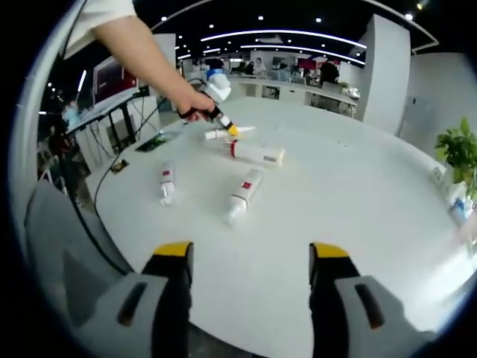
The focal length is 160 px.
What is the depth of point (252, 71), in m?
4.436
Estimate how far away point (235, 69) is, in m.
4.501
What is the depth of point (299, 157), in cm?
39.7
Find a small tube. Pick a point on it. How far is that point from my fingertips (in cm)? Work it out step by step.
Where the fingertips would meet: pixel (262, 238), depth ≈ 12.8 cm
Small tube: pixel (242, 195), depth ≈ 24.9 cm
Ahead = object depth − fingertip depth = 24.9 − 12.8 = 12.1 cm
Right of the fingertips ≈ -2.2 cm
Down from the fingertips ≈ -2.2 cm
Straight-line distance = √(ahead² + right² + down²) = √(12.1² + (-2.2)² + (-2.2)²) = 12.5 cm
